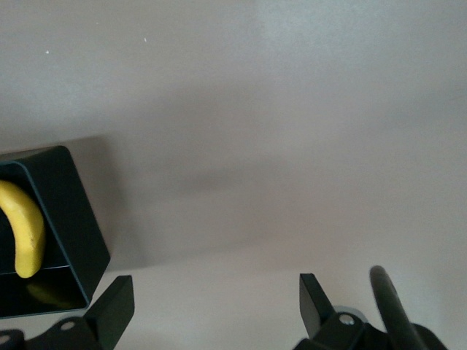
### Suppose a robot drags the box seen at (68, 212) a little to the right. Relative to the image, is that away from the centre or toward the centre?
toward the centre

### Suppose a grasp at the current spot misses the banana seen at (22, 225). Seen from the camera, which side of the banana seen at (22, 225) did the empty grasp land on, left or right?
right

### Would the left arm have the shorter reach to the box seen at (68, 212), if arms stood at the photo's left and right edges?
yes

